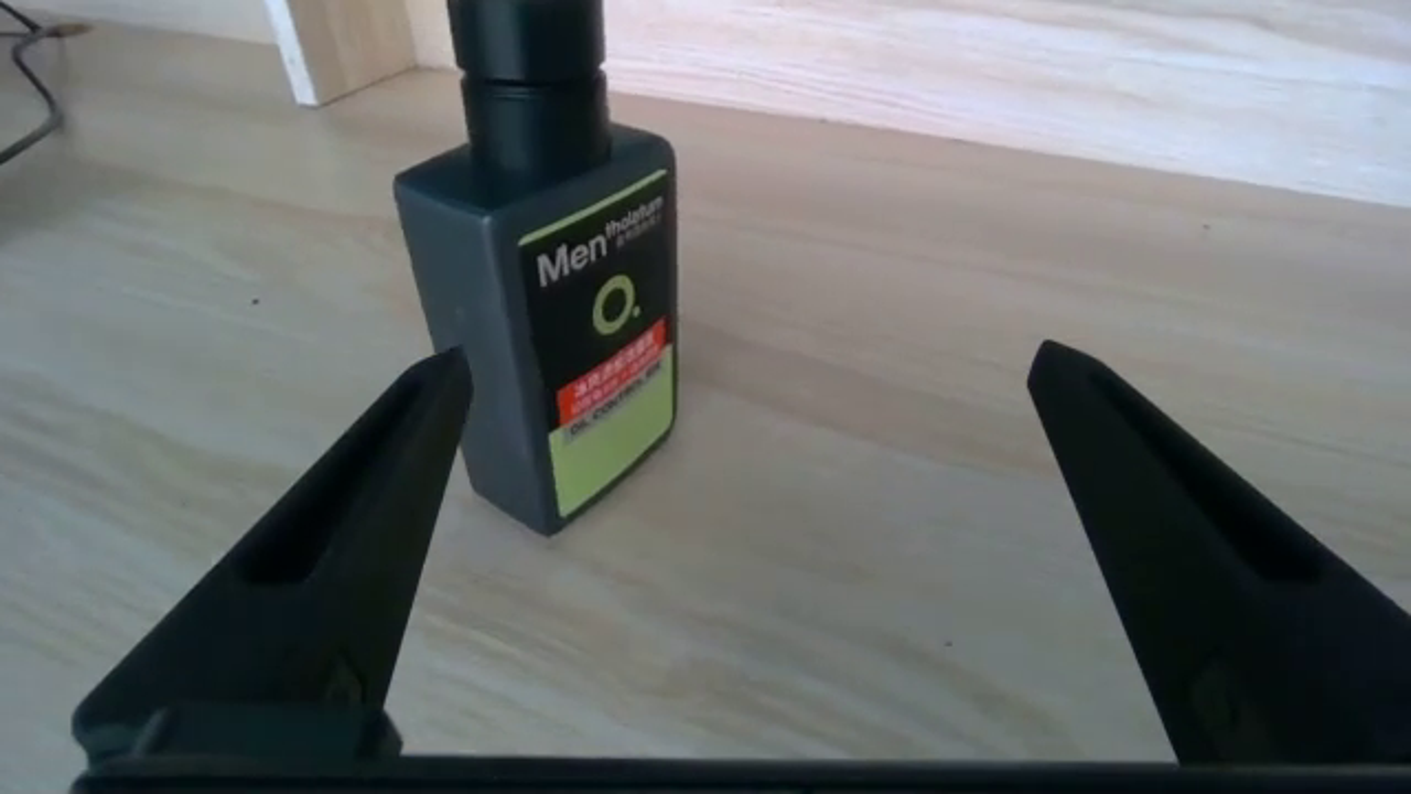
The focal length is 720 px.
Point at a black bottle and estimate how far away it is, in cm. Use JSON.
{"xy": [536, 210], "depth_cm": 14.4}
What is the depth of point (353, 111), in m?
0.459
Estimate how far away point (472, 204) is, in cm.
14.0
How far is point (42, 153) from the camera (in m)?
0.407
